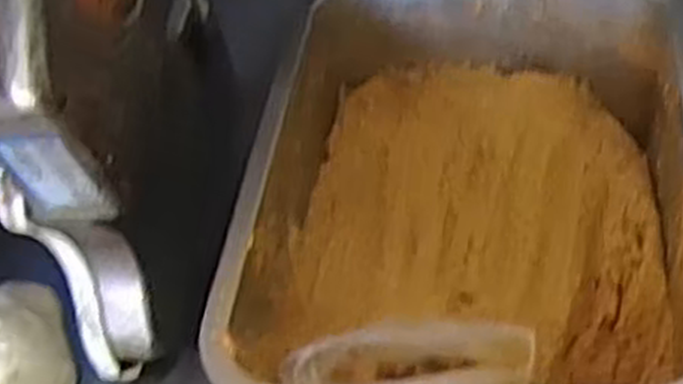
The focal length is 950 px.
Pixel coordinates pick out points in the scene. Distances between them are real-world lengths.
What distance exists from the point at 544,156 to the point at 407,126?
102 mm

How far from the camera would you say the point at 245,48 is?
108.7 centimetres

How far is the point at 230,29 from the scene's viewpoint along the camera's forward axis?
1071mm

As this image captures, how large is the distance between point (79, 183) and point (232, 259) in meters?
0.082

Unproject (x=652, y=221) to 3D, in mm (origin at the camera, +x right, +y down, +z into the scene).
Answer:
(203, 19, 601)

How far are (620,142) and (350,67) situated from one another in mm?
204

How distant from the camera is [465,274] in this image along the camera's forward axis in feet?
1.994

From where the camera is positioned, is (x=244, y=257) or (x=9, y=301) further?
(x=9, y=301)

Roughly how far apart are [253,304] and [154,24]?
17.9cm

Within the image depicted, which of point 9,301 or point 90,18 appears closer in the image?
point 90,18

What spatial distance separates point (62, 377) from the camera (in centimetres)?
66.4

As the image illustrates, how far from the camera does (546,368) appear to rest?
21.49 inches

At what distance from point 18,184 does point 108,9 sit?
0.100m

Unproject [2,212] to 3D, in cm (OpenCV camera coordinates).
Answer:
(-17.4, 1.2, 54.3)

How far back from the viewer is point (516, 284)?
600mm

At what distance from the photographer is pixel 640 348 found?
55.0 centimetres

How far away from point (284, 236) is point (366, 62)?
0.194m

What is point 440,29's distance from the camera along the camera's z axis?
0.707 m

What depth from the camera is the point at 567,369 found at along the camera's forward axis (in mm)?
548

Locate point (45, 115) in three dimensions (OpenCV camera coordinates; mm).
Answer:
(-131, -34, 470)
